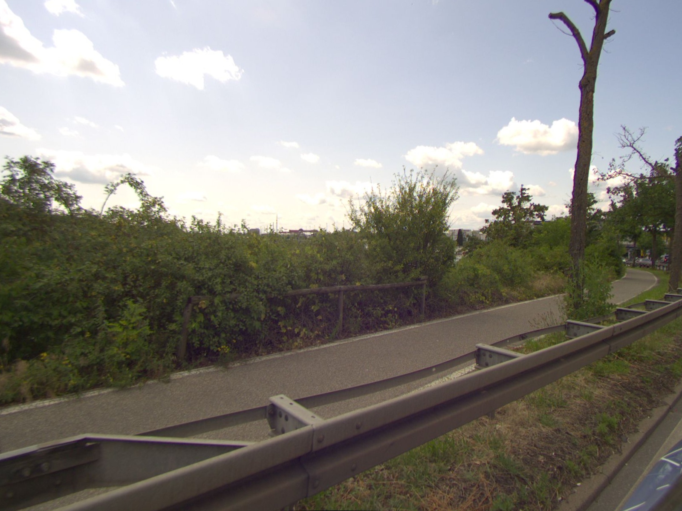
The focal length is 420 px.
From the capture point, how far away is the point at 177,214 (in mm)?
6411

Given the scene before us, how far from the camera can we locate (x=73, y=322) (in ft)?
13.5

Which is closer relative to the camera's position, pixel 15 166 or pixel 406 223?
pixel 15 166

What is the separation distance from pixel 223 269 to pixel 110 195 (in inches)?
87.9

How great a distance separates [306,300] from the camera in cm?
674

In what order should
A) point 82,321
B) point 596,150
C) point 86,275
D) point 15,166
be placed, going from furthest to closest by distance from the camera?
point 596,150
point 15,166
point 86,275
point 82,321

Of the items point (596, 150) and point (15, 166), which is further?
point (596, 150)

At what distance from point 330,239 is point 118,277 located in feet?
11.3

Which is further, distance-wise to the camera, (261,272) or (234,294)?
(261,272)

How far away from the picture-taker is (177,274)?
4708 millimetres

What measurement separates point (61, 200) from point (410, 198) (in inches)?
234

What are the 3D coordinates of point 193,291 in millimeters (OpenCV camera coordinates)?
(-1702, 396, 4882)

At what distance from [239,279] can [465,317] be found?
5.05 m

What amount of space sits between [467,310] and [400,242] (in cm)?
208

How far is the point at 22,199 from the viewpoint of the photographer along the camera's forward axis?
4.69 metres

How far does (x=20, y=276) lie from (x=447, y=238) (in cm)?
723

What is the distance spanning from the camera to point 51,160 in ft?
16.7

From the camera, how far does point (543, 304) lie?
11.2 meters

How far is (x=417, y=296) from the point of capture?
326 inches

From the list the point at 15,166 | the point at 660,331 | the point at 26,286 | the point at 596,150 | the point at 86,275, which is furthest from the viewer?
the point at 660,331

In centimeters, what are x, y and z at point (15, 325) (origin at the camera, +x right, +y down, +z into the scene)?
(-304, 64, 391)

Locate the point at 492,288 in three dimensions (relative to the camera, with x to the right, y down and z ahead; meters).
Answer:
(3.81, 0.79, 10.73)

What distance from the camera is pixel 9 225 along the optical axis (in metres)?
4.37
